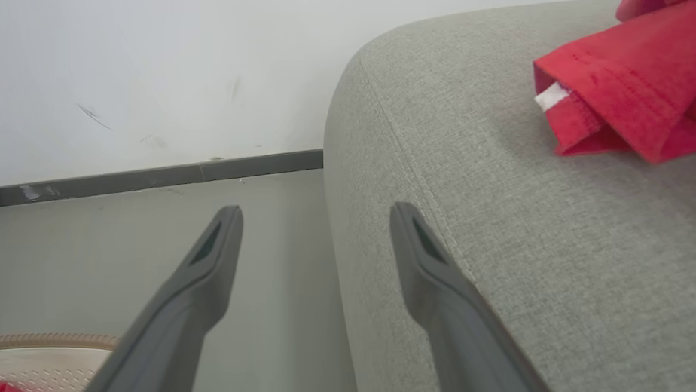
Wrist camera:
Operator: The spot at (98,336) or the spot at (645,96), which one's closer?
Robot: the spot at (645,96)
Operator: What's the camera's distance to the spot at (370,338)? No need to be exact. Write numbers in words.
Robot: twenty-four centimetres
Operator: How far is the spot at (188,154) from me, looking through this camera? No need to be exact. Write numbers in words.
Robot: seventy-five centimetres
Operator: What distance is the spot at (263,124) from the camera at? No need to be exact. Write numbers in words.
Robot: seventy-four centimetres
